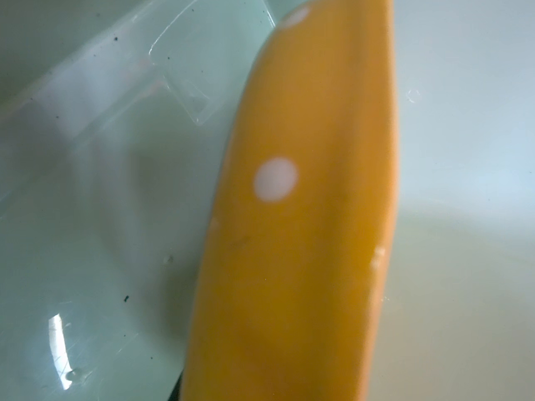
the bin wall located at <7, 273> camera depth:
4.1 inches
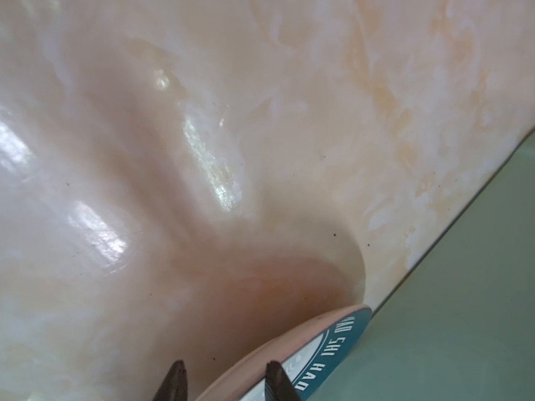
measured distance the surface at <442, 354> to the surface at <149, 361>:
6.5 inches
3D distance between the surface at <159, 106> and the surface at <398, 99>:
3.8 inches
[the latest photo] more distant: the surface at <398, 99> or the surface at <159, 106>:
the surface at <398, 99>
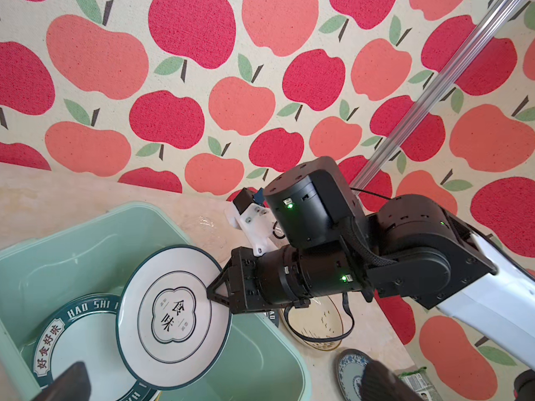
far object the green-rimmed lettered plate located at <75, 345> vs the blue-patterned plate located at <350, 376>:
the blue-patterned plate
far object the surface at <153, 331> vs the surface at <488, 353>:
the surface at <488, 353>
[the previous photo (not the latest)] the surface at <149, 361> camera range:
5.4 inches
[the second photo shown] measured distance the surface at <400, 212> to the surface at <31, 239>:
6.8 inches
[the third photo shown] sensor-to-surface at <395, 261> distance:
9.3 inches
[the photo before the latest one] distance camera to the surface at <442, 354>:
6.9 inches
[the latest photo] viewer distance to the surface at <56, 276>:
13.7 inches
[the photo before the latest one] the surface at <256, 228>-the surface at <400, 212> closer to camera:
the surface at <256, 228>
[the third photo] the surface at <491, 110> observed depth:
32.2 inches
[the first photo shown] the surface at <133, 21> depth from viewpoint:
5.3 inches
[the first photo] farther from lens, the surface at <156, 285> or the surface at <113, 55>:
the surface at <156, 285>
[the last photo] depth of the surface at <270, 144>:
33.5 inches
